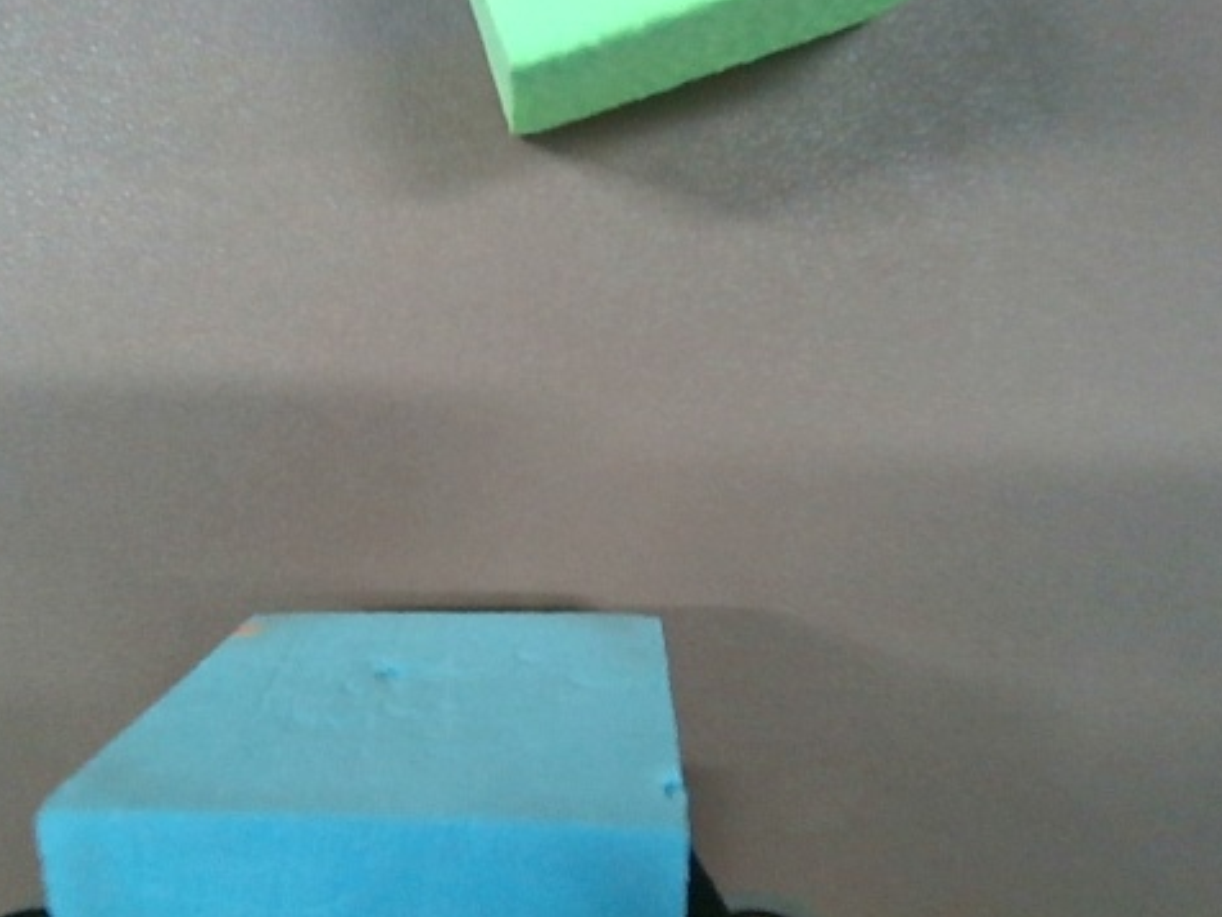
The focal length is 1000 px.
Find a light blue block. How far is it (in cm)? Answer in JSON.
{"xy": [376, 856], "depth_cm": 9.0}
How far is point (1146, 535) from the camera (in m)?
0.164
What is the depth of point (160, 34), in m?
0.157
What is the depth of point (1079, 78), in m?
0.153
